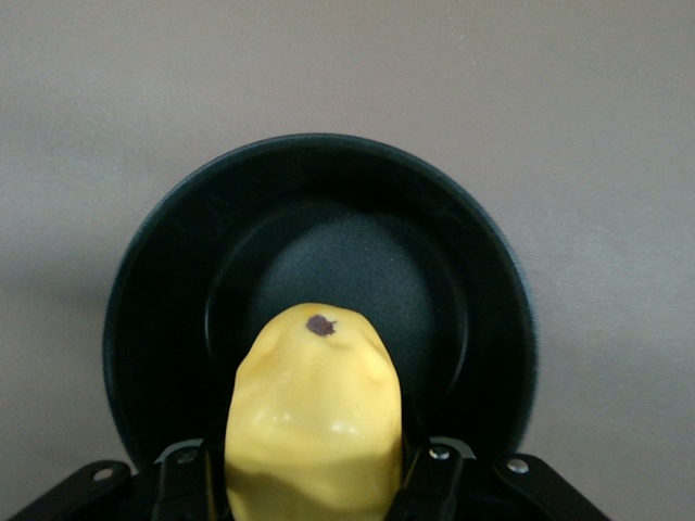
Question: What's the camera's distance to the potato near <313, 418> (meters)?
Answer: 0.104 meters

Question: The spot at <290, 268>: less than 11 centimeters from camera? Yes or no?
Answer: no

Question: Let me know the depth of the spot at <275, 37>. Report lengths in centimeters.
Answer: 25.0 centimeters

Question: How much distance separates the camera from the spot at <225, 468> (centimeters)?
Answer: 12.0 centimeters

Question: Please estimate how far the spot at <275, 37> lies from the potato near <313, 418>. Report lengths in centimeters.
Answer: 22.9 centimeters

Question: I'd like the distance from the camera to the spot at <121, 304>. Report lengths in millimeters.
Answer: 170 millimeters

